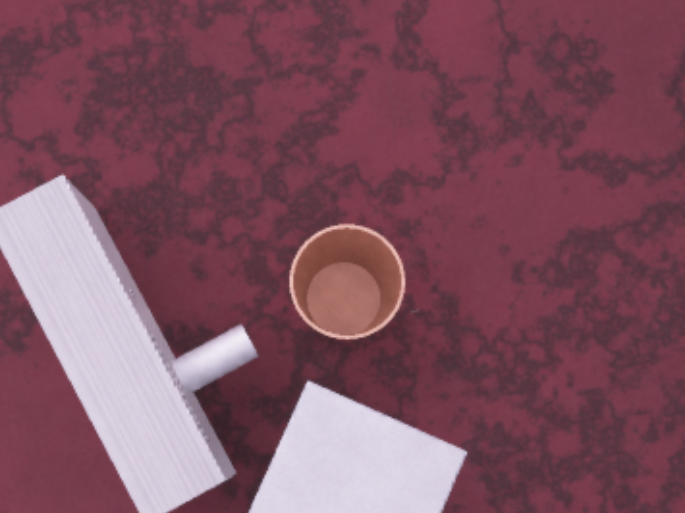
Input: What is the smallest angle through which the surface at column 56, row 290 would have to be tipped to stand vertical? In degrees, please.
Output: 90
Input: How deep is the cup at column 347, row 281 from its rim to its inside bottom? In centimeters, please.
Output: 6
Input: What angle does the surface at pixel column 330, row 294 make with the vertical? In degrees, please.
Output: 90
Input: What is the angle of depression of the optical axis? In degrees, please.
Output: 82
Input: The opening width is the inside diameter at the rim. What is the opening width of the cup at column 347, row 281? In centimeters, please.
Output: 4
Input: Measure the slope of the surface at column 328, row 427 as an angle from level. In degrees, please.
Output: 0
